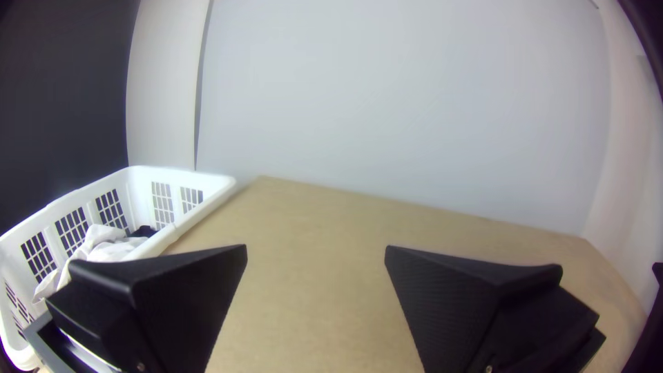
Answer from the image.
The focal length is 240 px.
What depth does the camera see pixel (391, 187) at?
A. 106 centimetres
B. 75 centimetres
B. 75 centimetres
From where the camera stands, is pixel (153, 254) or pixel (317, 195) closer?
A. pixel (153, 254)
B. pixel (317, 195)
A. pixel (153, 254)
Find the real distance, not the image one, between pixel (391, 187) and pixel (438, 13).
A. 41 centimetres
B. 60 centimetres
B. 60 centimetres
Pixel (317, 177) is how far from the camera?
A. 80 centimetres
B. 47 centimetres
A. 80 centimetres
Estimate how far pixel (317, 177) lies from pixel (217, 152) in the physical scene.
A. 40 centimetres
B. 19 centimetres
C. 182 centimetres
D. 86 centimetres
A. 40 centimetres
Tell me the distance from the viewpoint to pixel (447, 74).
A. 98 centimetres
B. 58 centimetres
B. 58 centimetres
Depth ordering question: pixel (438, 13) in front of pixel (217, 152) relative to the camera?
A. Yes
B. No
A. Yes
